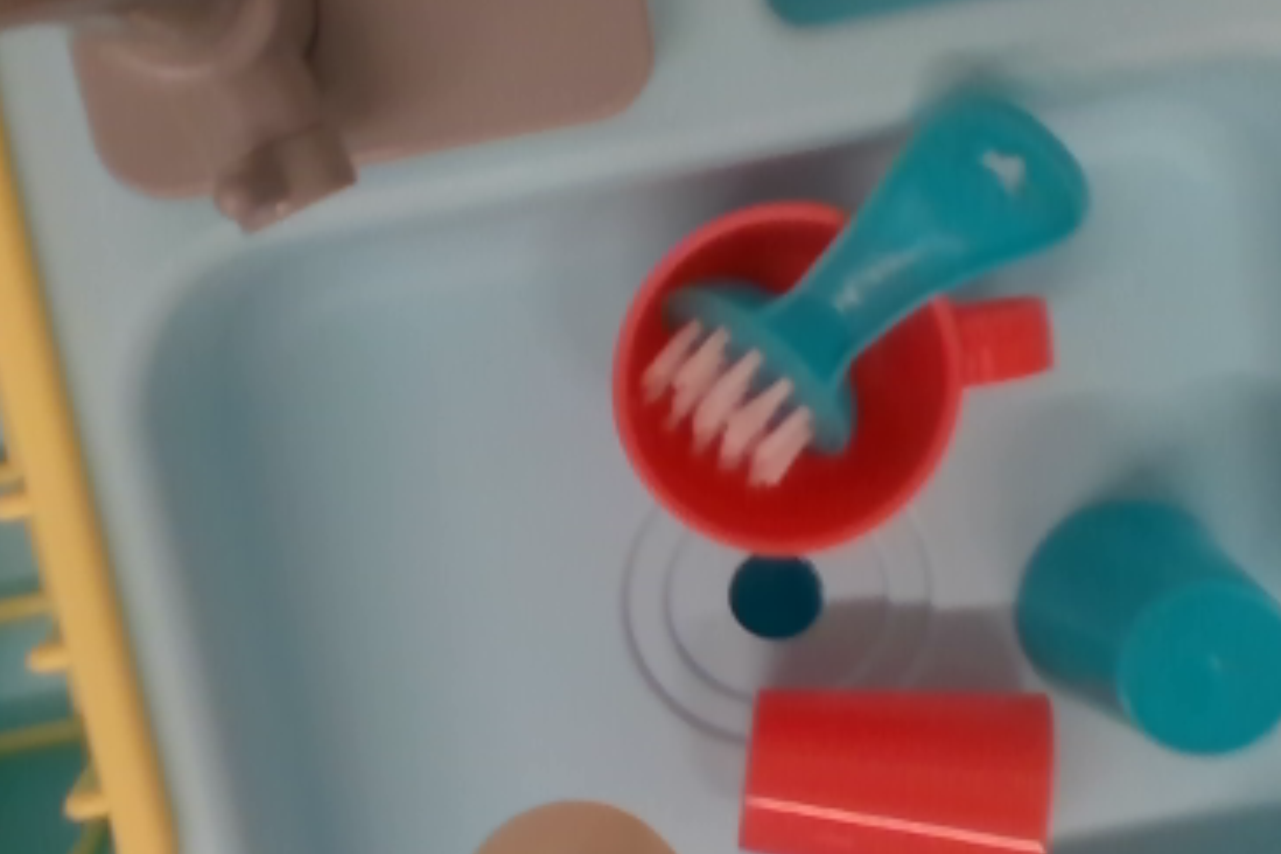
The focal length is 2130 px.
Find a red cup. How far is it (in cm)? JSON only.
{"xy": [901, 789], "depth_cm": 37.8}
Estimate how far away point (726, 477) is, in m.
0.377
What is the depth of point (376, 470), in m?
0.398
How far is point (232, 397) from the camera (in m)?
0.380
